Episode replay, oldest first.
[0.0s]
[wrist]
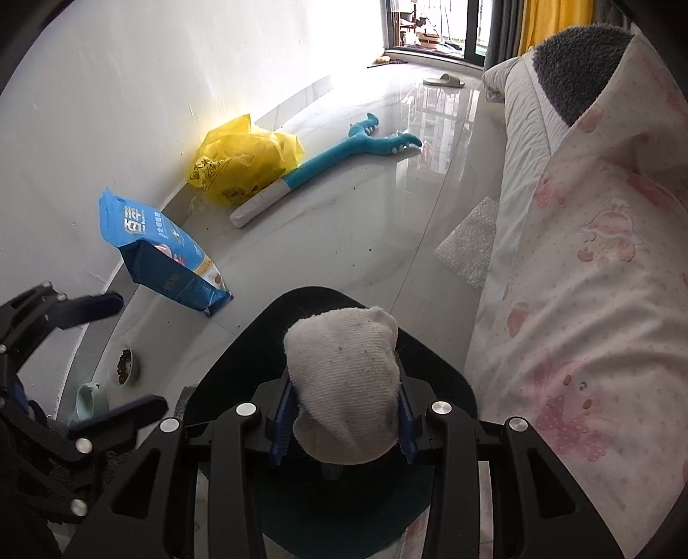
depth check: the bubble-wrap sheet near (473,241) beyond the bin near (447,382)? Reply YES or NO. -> YES
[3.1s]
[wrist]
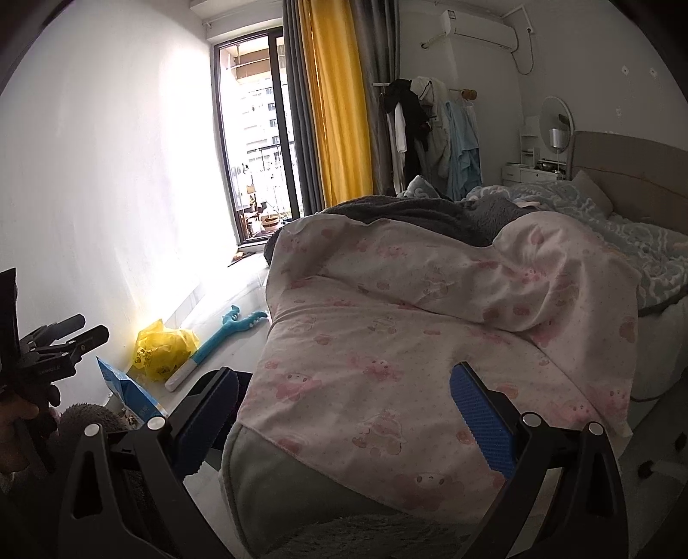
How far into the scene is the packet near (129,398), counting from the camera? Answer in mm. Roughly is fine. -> Depth: 561 millimeters.
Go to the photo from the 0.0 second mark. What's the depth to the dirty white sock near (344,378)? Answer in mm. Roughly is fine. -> Maybe 87 millimeters.
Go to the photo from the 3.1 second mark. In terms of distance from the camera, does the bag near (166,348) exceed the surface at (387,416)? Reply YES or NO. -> YES
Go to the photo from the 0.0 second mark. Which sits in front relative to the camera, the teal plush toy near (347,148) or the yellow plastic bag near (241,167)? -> It looks like the yellow plastic bag is nearer.
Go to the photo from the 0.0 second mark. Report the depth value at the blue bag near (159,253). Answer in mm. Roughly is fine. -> About 372 millimeters from the camera.
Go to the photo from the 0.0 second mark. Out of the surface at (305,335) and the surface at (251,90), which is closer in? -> Going with the surface at (305,335).
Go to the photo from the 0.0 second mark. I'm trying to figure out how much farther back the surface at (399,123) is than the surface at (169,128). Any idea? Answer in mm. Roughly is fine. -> 326 millimeters farther.
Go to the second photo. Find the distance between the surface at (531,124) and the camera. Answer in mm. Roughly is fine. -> Roughly 1688 millimeters from the viewpoint.
